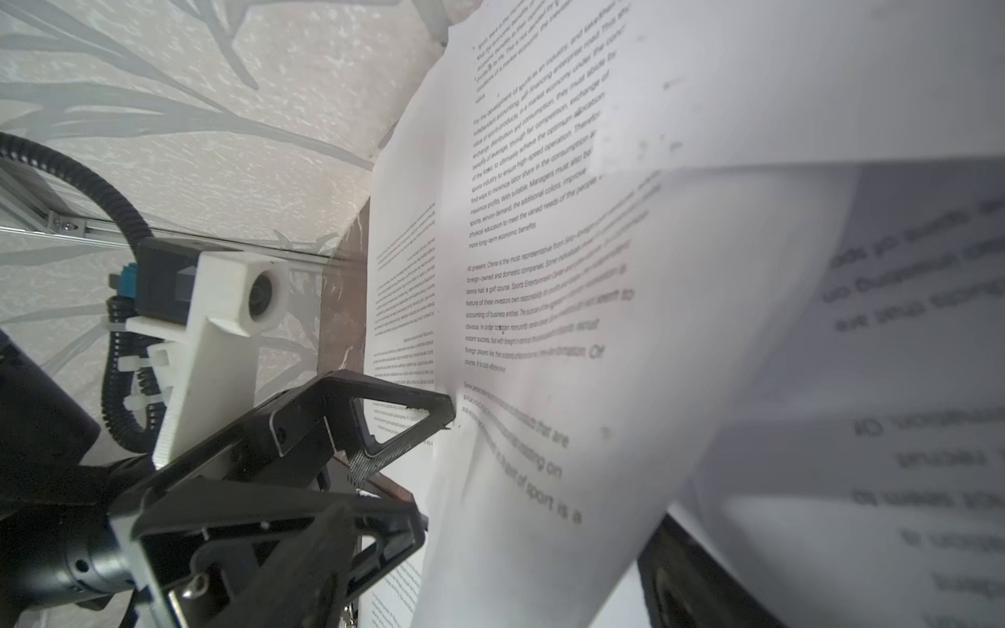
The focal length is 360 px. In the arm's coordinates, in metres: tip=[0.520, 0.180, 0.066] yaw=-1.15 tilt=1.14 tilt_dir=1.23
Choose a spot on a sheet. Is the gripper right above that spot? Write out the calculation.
Sheet: at (769, 81)
Spot straight below the gripper: (610, 491)
Gap right in the image ≈ 0.063 m
Gap up in the image ≈ 0.100 m
Image right, in the arm's axes = (cos(yaw), sin(yaw)) = (cos(-1.15), sin(-1.15)) = (0.408, -0.913)
Image up, in the arm's axes = (-sin(yaw), cos(yaw)) = (0.913, 0.408)
Move = gap right × image right + gap up × image up = 0.063 × (0.408, -0.913) + 0.100 × (0.913, 0.408) = (0.117, -0.017) m
Goal = tip + move = (0.520, 0.180) + (0.117, -0.017) = (0.637, 0.163) m
Distance to move = √(0.117² + (-0.017)²) = 0.118 m
Lined up (within 0.02 m)? 0.118 ≥ 0.02, so no
